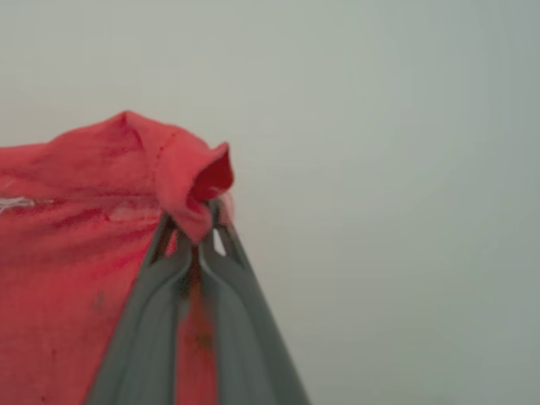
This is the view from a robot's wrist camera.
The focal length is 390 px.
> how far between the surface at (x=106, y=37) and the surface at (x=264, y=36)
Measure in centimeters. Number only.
11.1
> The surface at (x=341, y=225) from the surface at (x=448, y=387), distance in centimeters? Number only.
18.0
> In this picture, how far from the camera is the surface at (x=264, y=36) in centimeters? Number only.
25.6
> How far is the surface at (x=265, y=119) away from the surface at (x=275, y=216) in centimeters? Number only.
7.6
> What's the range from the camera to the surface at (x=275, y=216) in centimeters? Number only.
30.4
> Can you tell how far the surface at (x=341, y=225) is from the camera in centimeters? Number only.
30.7
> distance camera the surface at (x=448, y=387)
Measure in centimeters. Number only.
36.5
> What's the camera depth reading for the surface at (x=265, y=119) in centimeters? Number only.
27.6
